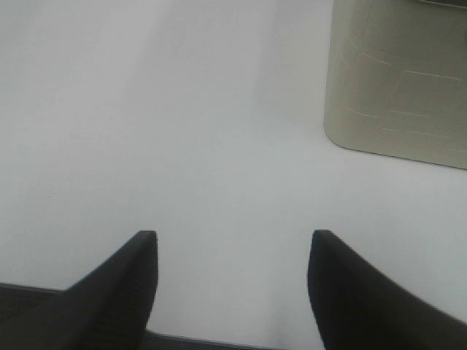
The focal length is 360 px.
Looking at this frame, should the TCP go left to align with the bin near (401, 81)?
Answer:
no
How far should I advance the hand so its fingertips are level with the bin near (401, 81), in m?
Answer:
0.210 m
